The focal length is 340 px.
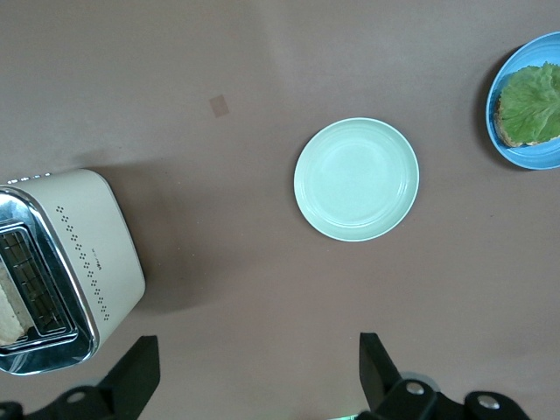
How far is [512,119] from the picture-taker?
20.04 inches

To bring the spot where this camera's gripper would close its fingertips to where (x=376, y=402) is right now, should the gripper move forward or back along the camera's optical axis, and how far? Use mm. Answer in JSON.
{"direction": "back", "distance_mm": 47}

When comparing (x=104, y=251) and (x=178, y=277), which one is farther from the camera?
(x=178, y=277)

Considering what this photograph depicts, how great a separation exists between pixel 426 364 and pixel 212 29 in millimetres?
700

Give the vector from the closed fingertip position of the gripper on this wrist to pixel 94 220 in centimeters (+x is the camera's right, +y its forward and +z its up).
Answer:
(-26.0, 32.1, 5.3)

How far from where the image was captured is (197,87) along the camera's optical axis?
0.53 metres

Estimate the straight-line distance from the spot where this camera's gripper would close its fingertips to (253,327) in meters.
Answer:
0.49

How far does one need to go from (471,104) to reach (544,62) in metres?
0.11

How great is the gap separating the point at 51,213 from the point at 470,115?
2.006 feet

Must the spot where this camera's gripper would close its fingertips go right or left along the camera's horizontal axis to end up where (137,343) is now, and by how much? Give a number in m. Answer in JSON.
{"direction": "left", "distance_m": 0.050}

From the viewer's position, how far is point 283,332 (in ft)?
2.09

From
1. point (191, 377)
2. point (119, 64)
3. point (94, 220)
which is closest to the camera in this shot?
point (94, 220)

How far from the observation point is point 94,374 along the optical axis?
0.66 metres

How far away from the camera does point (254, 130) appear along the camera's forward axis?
54.1 cm

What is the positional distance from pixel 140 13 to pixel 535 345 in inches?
35.06

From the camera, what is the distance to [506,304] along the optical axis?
0.62 metres

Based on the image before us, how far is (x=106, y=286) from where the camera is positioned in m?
0.47

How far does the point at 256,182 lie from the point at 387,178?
0.21 meters

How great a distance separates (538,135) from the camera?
1.672 ft

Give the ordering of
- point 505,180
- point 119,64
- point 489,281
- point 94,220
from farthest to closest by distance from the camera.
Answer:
1. point 489,281
2. point 505,180
3. point 119,64
4. point 94,220

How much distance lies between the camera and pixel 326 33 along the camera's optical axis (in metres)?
0.50

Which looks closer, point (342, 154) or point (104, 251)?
point (104, 251)

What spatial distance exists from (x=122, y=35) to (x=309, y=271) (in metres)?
0.48

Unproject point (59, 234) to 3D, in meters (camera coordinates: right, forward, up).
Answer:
(-0.273, 0.411, -0.025)

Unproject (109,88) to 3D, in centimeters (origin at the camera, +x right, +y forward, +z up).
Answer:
(-27.1, 52.6, 19.5)

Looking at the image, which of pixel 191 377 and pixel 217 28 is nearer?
pixel 217 28

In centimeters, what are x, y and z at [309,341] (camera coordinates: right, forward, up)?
(5.0, 64.0, -24.2)
